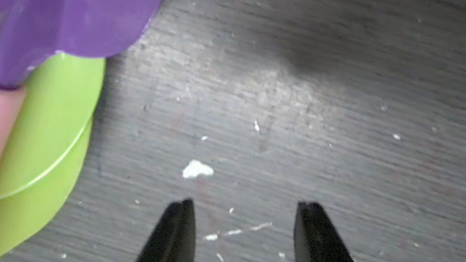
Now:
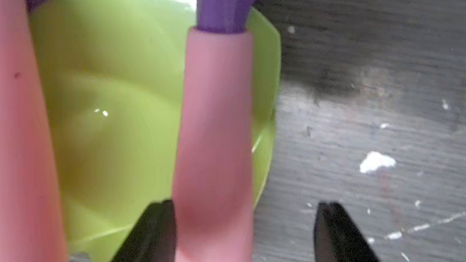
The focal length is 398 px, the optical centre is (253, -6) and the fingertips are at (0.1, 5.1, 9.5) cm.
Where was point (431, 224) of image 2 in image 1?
[242, 230]
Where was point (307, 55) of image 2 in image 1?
[140, 67]
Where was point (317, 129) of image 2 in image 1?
[146, 134]
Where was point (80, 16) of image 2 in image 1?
out of view
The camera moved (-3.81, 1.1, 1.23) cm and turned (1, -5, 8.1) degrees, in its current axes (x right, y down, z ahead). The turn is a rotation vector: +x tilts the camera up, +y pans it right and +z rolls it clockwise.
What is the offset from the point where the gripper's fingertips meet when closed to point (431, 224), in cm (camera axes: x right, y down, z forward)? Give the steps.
Same point in image 1: (242, 230)
Lens distortion: small
With the camera's turn undone = (242, 230) rotated by (-1, 5, -8.1) degrees = (311, 237)
Disparity in x = 311 − 431 = -120 px
Pixels from centre = 311 − 253 = 58 px
Depth = (focal length × move right − pixels from centre × move ahead) / disparity = (398 × (-3.81) − 58 × 1.23) / (-120) = (-1516.38 − 71.34) / (-120) = -1587.72 / (-120) = 13.2 cm
Right of the camera ≈ 5.9 cm
Down from the camera ≈ 7.1 cm
From the fingertips = (right, down, depth) − fingertips = (5.9, 7.1, 13.2) − (0.1, 5.1, 9.5) = (5.8, 2.0, 3.7) cm
Between the fingers? no
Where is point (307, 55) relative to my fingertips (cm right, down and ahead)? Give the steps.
Same point in image 1: (140, 67)
Lens distortion: small
With the camera's turn undone = (140, 67) rotated by (-1, 5, -8.1) degrees = (188, 85)
Disparity in x = 188 − 307 = -119 px
Pixels from centre = 188 − 253 = -65 px
Depth = (focal length × move right − pixels from centre × move ahead) / disparity = (398 × (-3.81) − (-65) × 1.23) / (-119) = (-1516.38 − (-79.95)) / (-119) = -1436.43 / (-119) = 12.1 cm
Right of the camera ≈ 1.6 cm
Down from the camera ≈ 1.7 cm
From the fingertips = (right, down, depth) − fingertips = (1.6, 1.7, 12.1) − (0.1, 5.1, 9.5) = (1.5, -3.4, 2.6) cm
Between the fingers? no
